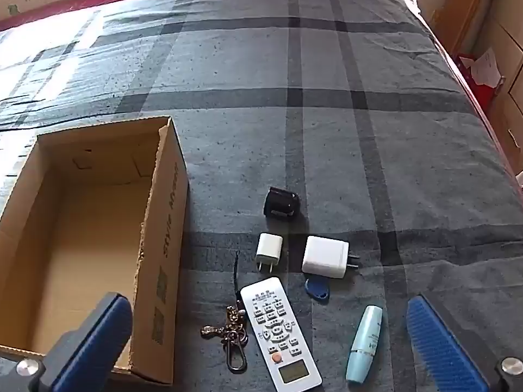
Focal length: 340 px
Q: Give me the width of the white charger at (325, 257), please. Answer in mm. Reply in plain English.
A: The breadth of the white charger at (325, 257) is about 46 mm.
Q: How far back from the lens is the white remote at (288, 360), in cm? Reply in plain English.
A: Seen from the camera, the white remote at (288, 360) lies at a depth of 31.9 cm.
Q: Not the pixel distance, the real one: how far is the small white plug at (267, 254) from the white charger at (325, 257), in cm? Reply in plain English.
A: The straight-line distance between the small white plug at (267, 254) and the white charger at (325, 257) is 6.6 cm.
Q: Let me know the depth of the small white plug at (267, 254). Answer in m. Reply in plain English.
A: From the lens, the small white plug at (267, 254) is about 0.385 m away.
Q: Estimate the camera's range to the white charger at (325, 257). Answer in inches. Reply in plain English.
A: Seen from the camera, the white charger at (325, 257) lies at a depth of 14.9 in.
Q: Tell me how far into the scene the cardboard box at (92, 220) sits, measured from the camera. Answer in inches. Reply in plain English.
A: Seen from the camera, the cardboard box at (92, 220) lies at a depth of 17.1 in.
